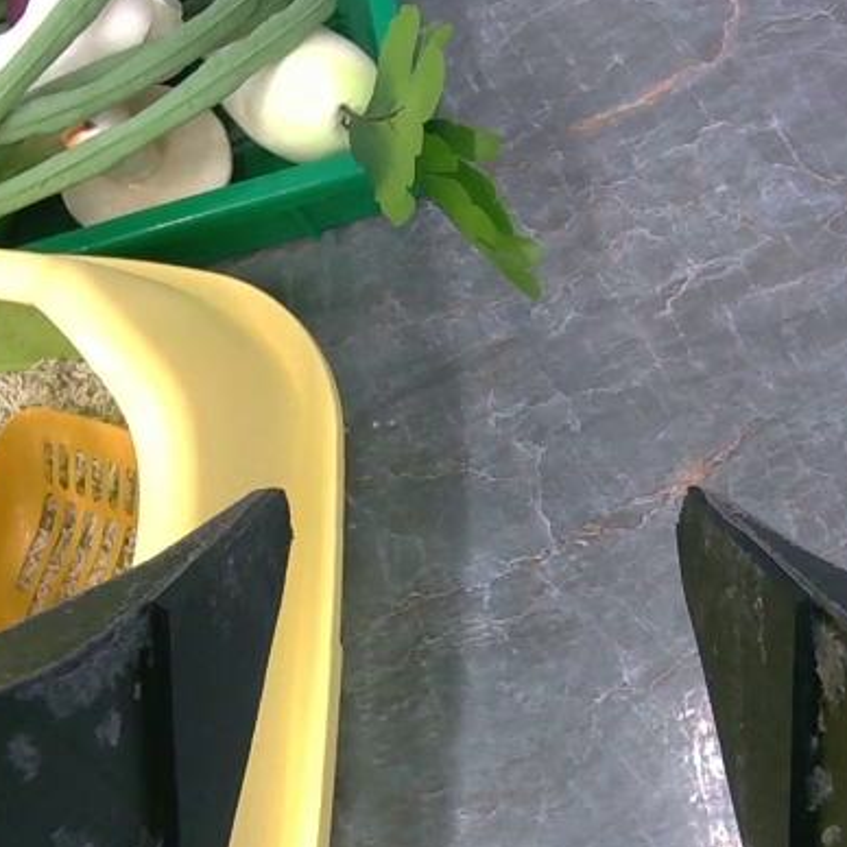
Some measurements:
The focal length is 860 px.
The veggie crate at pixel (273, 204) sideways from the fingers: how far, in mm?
Left: 82 mm
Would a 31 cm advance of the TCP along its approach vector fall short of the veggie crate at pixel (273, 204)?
No
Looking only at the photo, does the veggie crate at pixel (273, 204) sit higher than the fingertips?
Yes
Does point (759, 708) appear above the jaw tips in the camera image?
No
